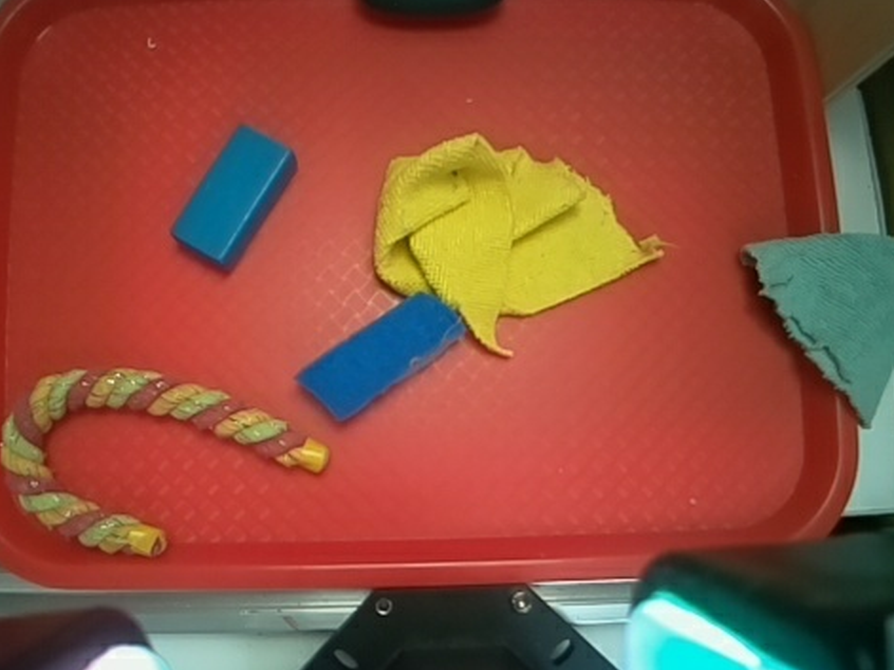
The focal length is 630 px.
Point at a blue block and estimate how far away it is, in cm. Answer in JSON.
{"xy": [236, 192], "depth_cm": 27.7}
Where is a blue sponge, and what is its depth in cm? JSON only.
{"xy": [380, 357], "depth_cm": 26.9}
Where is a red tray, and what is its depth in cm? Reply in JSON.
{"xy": [663, 475], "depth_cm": 28.7}
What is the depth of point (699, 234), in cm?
29.5
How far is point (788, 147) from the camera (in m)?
0.296
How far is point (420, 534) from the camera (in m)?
0.281
